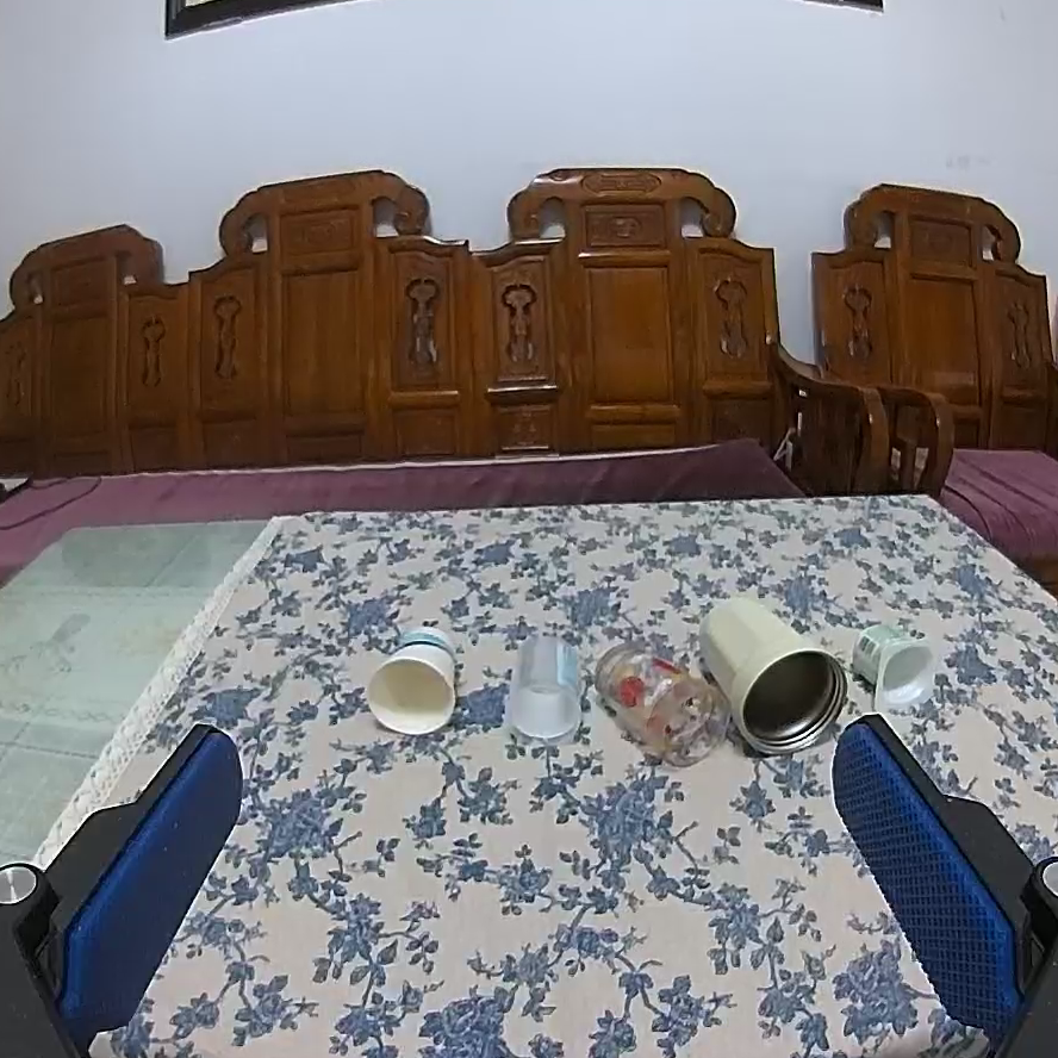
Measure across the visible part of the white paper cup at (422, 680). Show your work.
Actual size ~ 7.2 cm
Opposite edges: (368, 680), (458, 680)
Size in the image = 458 - 368 = 90 px
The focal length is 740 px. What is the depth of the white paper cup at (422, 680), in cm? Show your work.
Depth = focal length * actual size / size in the image = 740 * 7.2 / 90 = 59.2 cm
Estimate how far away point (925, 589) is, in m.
0.75
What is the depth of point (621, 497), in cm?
135.3
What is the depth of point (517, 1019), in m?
0.33
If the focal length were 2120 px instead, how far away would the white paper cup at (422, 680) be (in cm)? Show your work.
Depth = focal length * actual size / size in the image = 2120 * 7.2 / 90 = 169.6 cm
